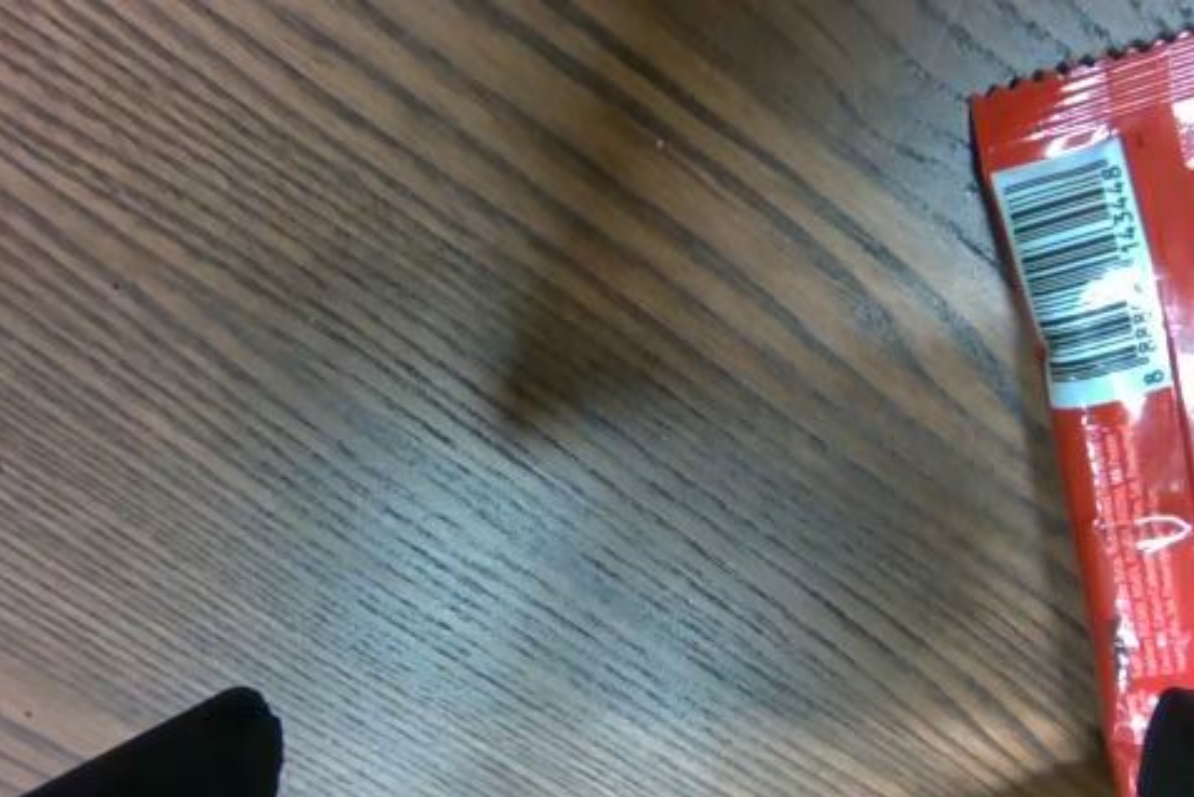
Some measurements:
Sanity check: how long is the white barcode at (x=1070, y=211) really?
roughly 3.3 centimetres
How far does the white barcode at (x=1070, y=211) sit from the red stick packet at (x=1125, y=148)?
roughly 0.9 centimetres
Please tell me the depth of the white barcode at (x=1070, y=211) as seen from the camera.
roughly 10.3 centimetres
